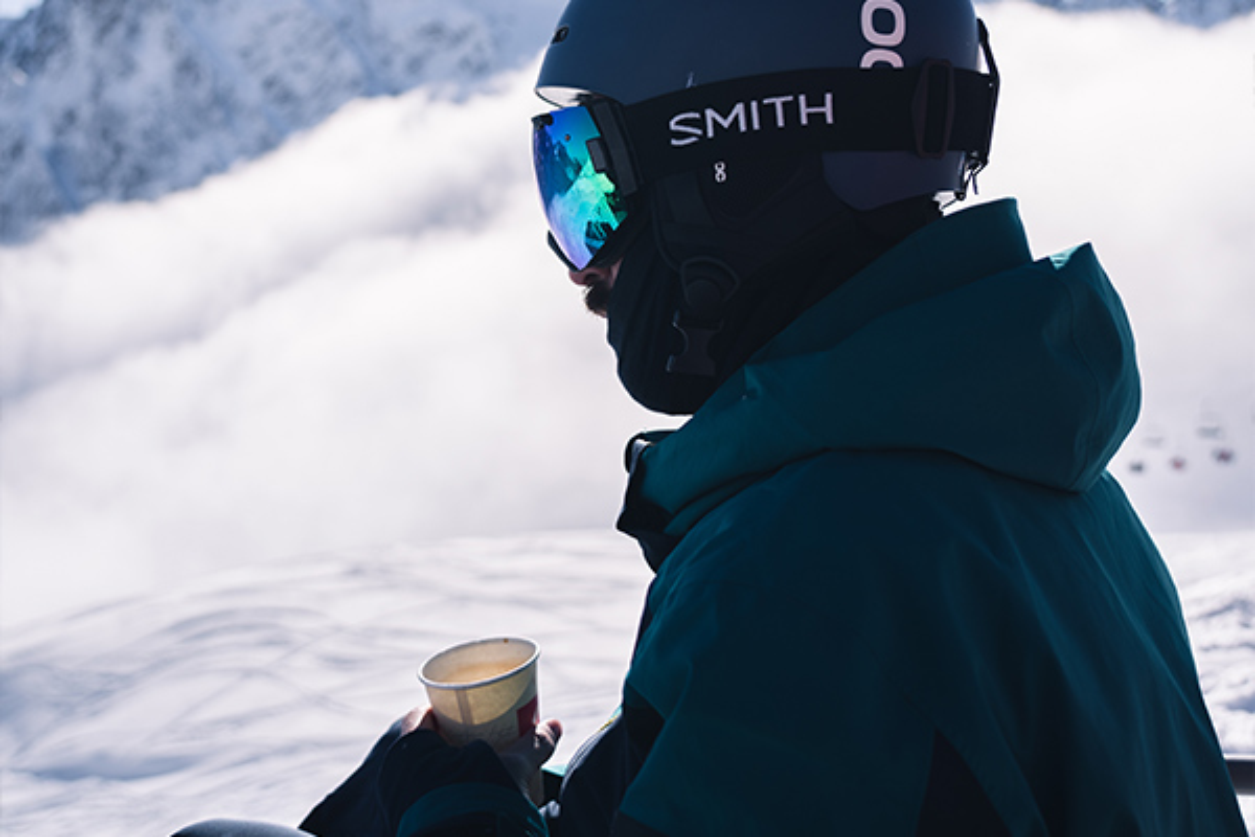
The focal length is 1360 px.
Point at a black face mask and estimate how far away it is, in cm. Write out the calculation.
Position in the image: (745, 308)
Edges: (615, 354), (929, 199)
Size in the image = √((929 - 615)² + (354 - 199)²) = 350 px
Physical size ≈ 21.4 cm
Distance from the camera = focal length × physical size / size in the image = 1360 × 21.4 / 350 = 83.2 cm
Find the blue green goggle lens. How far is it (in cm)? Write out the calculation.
Position in the image: (576, 183)
Edges: (563, 109), (586, 266)
Size in the image = √((586 - 563)² + (266 - 109)²) = 159 px
Physical size ≈ 10.7 cm
Distance from the camera = focal length × physical size / size in the image = 1360 × 10.7 / 159 = 91.5 cm
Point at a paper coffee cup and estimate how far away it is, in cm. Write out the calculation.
Position in the image: (484, 691)
Edges: (431, 702), (534, 679)
Size in the image = √((534 - 431)² + (702 - 679)²) = 106 px
Physical size ≈ 6.6 cm
Distance from the camera = focal length × physical size / size in the image = 1360 × 6.6 / 106 = 84.7 cm
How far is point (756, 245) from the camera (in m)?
0.816
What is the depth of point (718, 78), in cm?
85.0
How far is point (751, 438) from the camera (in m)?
0.662
